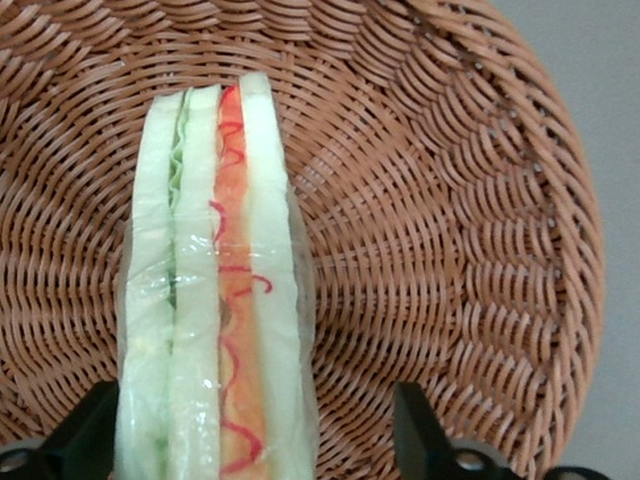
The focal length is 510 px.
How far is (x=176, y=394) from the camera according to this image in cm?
12.5

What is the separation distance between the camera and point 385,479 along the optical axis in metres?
0.24

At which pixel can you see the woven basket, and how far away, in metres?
(467, 172), 0.211 metres

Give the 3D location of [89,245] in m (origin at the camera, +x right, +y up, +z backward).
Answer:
(-0.101, -0.003, -0.220)

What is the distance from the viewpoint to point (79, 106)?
210mm

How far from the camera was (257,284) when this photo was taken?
0.452 feet

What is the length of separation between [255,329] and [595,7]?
208 millimetres

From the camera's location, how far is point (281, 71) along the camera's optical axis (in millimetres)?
211

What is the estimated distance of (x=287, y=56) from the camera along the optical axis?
0.21 meters

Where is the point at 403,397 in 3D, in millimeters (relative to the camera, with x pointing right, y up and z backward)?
(22, -42, -139)

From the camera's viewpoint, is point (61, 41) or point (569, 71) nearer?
point (61, 41)

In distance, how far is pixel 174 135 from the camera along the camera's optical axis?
0.539ft

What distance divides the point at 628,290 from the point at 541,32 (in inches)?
5.11

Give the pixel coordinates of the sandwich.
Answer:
[215,318]

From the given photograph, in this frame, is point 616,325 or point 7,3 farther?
point 616,325

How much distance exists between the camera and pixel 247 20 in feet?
0.66

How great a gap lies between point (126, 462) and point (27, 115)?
0.15 meters

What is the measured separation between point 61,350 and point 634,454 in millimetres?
288

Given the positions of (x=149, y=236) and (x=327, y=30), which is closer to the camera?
(x=149, y=236)
